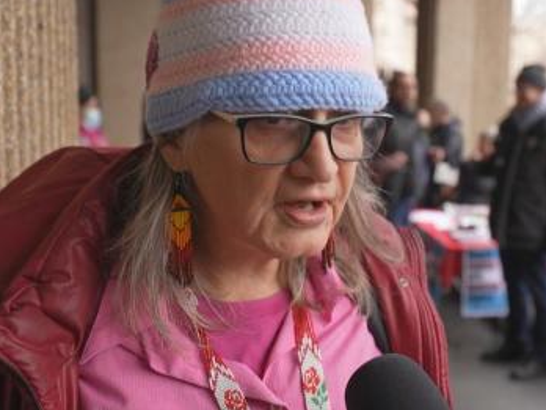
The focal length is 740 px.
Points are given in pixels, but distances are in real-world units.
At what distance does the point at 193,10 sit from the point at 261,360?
58 centimetres

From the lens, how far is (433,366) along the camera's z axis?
1.40 m

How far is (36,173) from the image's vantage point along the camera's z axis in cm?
135

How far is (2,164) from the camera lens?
1.55m

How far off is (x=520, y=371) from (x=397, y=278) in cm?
387

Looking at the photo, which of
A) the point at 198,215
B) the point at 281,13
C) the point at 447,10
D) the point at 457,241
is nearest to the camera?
the point at 281,13

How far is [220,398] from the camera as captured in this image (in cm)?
117

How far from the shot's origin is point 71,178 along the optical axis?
4.41ft

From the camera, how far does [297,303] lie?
1.35 m

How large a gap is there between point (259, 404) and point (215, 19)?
60 centimetres

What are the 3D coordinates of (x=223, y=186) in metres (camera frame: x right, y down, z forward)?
(-0.07, -0.03, 1.15)

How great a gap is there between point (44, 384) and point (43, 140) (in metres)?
1.07

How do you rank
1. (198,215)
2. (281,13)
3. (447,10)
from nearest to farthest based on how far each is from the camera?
(281,13), (198,215), (447,10)

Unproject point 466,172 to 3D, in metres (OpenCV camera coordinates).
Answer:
(1.88, -0.32, 7.07)

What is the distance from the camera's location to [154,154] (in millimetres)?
1345

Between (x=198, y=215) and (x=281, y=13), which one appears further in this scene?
(x=198, y=215)

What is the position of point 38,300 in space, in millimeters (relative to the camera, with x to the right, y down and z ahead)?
(-342, 140, 1134)

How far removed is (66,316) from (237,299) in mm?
298

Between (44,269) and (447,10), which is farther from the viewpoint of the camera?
(447,10)

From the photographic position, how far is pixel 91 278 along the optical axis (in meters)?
1.23

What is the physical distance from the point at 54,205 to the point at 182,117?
0.31 m

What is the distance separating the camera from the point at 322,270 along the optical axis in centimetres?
141

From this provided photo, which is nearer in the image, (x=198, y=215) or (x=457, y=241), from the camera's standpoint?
(x=198, y=215)
